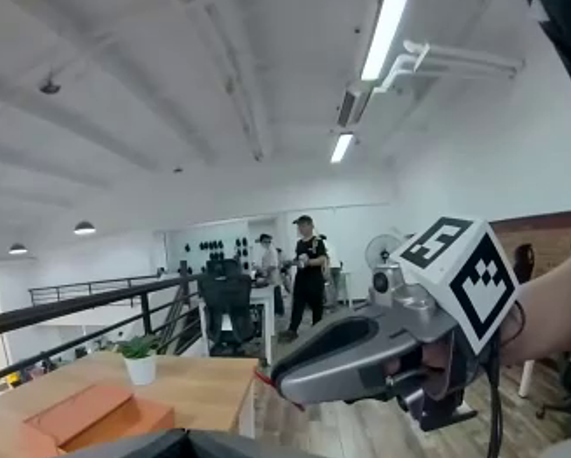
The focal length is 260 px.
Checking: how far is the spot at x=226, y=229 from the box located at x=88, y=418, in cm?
Looks like 579.0 centimetres.
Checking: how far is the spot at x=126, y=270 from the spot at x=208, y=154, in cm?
Looks like 322.2 centimetres.
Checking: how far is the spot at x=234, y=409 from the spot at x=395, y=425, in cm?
Looks like 165.0 centimetres.
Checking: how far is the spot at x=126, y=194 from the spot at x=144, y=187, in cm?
Looks like 47.1 centimetres.
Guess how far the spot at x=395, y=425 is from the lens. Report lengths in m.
1.598 metres, roughly.
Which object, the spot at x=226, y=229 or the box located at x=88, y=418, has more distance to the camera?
The spot at x=226, y=229 is further away.
